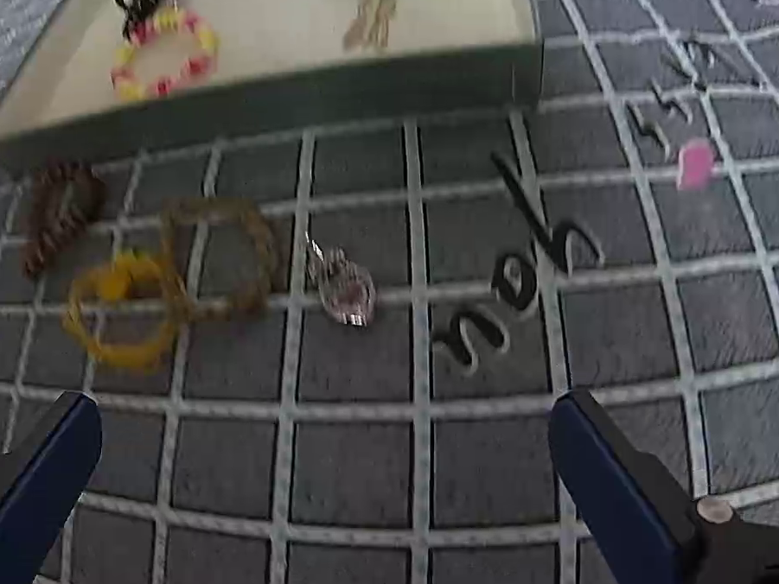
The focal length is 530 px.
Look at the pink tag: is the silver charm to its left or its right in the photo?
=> left
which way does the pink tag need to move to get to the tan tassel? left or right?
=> left
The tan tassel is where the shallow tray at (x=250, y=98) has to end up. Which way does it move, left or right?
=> right
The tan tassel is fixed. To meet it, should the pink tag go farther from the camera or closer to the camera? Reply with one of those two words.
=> farther
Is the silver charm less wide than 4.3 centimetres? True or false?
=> true
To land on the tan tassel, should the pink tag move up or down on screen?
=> up
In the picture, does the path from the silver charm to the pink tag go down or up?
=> up
